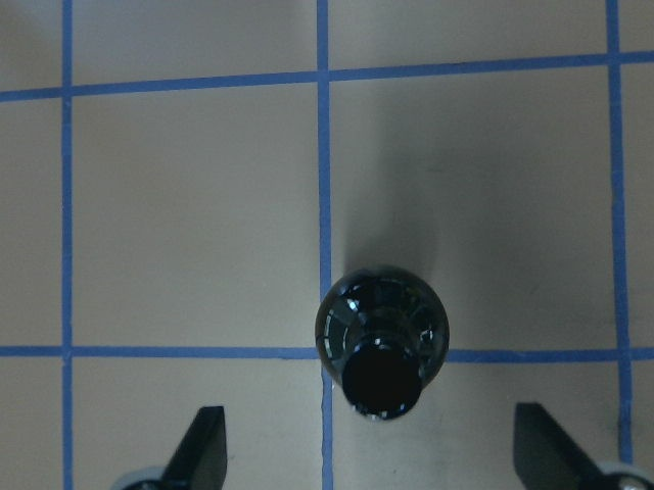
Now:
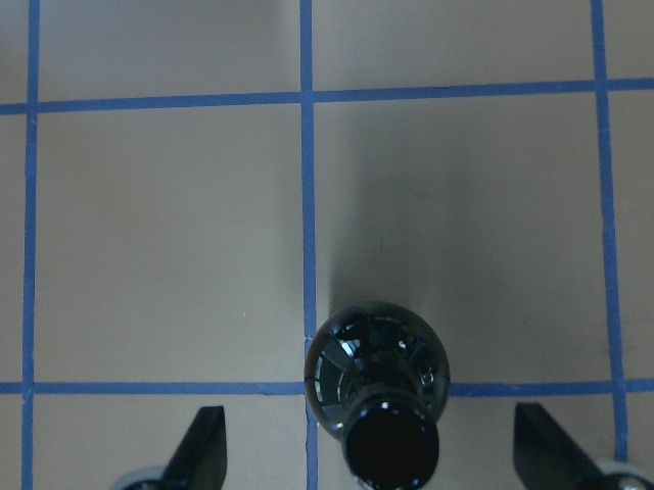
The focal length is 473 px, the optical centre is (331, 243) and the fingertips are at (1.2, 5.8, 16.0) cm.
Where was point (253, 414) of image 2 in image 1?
[273, 377]
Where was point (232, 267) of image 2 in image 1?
[252, 240]
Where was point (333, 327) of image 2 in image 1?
[341, 287]
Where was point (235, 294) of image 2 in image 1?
[255, 265]
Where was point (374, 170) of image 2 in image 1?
[388, 146]
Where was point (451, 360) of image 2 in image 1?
[454, 324]
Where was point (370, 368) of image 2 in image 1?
[371, 321]
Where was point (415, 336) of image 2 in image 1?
[417, 297]
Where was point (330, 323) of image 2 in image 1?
[339, 284]
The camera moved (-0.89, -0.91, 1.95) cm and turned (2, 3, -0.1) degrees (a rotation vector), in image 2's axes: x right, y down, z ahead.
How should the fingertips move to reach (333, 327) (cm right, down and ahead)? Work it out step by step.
Same point in image 1: (341, 287)
Lens distortion: small
Without the rotation = (341, 287) rotated by (-2, -3, 0.1) degrees = (316, 304)
Shift in y = 304 − 327 = -23 px
Pixels from centre = 304 − 243 = 61 px
Depth = (focal length × move down − pixels from centre × move ahead) / shift = (473 × (-0.91) − 61 × 1.95) / (-23) = (-430.43 − 118.95) / (-23) = -549.38 / (-23) = 23.9 cm
Right of the camera = (x − centre x) × depth / focal length = (333 − 331) × 23.9 / 473 = 0.1 cm
Down from the camera = (y − centre y) × depth / focal length = (327 − 243) × 23.9 / 473 = 4.2 cm
Offset = (right, down, depth) − fingertips = (0.1, 4.2, 23.9) − (1.2, 5.8, 16.0) = (-1.1, -1.6, 7.9) cm
Would the fingertips close on that exact spot? no
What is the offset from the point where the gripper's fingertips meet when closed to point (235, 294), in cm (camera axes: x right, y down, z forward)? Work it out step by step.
Same point in image 1: (255, 265)
Lens distortion: small, but there's too little parallax to triangulate reliably
Estimated depth ≈ 38.9 cm
Right of the camera = (x − centre x) × depth / focal length = (235 − 331) × 38.9 / 473 = -7.9 cm
Down from the camera = (y − centre y) × depth / focal length = (294 − 243) × 38.9 / 473 = 4.2 cm
Offset = (right, down, depth) − fingertips = (-7.9, 4.2, 38.9) − (1.2, 5.8, 16.0) = (-9.1, -1.6, 22.9) cm
Would the fingertips close on that exact spot? no
